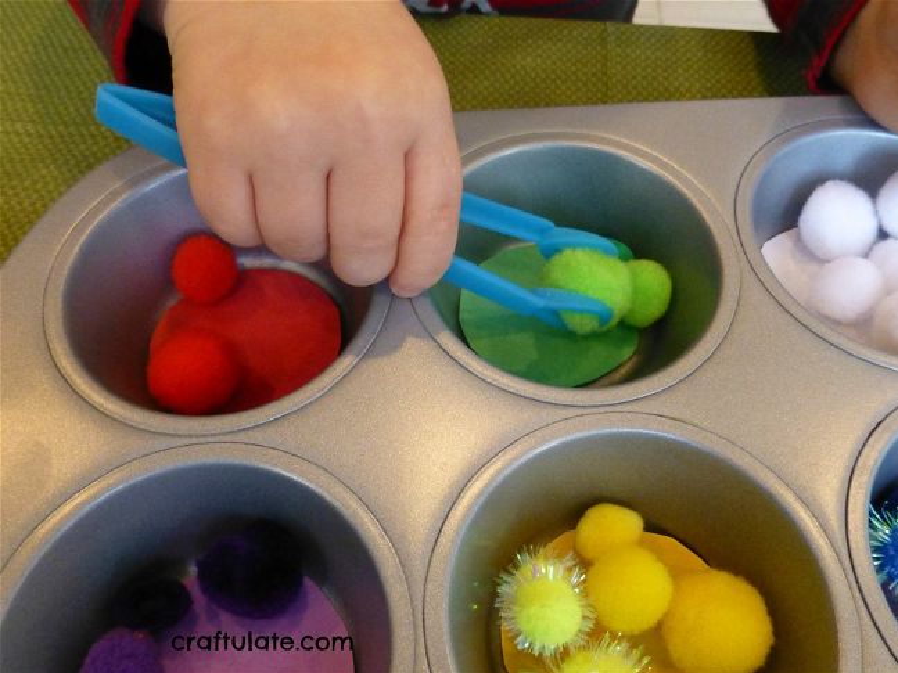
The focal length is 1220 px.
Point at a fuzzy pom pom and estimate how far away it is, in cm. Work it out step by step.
Location: (543, 603)
Endpoints: (528, 549), (556, 651)
Apparent size = sqrt((556 - 528)**2 + (651 - 549)**2) = 106 px
Physical size ~ 2.2 cm
Distance from the camera = focal length * physical size / apparent size = 1220 * 2.2 / 106 = 25.3 cm
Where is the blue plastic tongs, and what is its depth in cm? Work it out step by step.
Location: (460, 272)
Endpoints: (99, 101), (610, 309)
Apparent size = sqrt((610 - 99)**2 + (309 - 101)**2) = 552 px
Physical size ~ 12.6 cm
Distance from the camera = focal length * physical size / apparent size = 1220 * 12.6 / 552 = 27.8 cm
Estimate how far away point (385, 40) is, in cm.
23.2
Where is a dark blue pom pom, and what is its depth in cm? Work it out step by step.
Location: (252, 571)
Endpoints: (198, 583), (300, 558)
Apparent size = sqrt((300 - 198)**2 + (583 - 558)**2) = 105 px
Physical size ~ 2.2 cm
Distance from the camera = focal length * physical size / apparent size = 1220 * 2.2 / 105 = 25.6 cm
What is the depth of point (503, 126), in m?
0.302
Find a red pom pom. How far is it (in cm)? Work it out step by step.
Location: (193, 373)
Endpoints: (146, 378), (239, 367)
Apparent size = sqrt((239 - 146)**2 + (378 - 367)**2) = 94 px
Physical size ~ 2.1 cm
Distance from the camera = focal length * physical size / apparent size = 1220 * 2.1 / 94 = 27.3 cm
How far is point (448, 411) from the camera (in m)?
0.260
